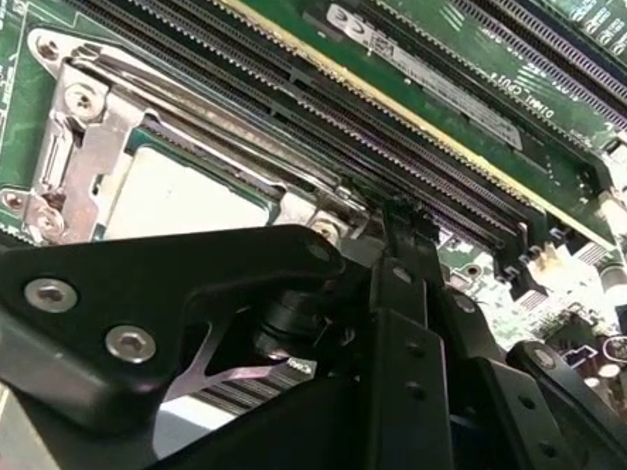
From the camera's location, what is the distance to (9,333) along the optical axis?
0.231ft

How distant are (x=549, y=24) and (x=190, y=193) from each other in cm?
9.6

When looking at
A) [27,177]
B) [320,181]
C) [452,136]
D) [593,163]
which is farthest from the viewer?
[27,177]

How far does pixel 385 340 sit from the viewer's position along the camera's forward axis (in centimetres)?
9.2

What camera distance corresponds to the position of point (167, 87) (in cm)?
14.1

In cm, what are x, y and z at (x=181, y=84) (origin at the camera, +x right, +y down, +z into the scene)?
(-3.2, -3.6, 14.0)

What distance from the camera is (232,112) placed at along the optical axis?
143 millimetres

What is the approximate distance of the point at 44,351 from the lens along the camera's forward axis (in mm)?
70

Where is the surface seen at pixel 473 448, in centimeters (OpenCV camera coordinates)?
(2.6, 3.4, 8.7)

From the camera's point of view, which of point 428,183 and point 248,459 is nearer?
point 248,459

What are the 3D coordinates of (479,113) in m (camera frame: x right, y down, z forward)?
(0.034, -0.025, 0.113)

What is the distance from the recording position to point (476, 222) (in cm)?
14.7

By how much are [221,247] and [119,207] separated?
0.070 meters

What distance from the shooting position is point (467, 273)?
0.164 meters

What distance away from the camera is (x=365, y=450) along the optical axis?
69mm

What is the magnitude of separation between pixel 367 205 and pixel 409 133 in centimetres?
2.4

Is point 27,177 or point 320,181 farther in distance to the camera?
point 27,177

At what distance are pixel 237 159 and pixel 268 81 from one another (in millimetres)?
24

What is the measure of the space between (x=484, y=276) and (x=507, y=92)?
58 mm

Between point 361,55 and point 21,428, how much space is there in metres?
0.079

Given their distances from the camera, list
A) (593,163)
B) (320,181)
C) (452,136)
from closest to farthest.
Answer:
1. (452,136)
2. (593,163)
3. (320,181)

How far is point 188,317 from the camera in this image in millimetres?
89
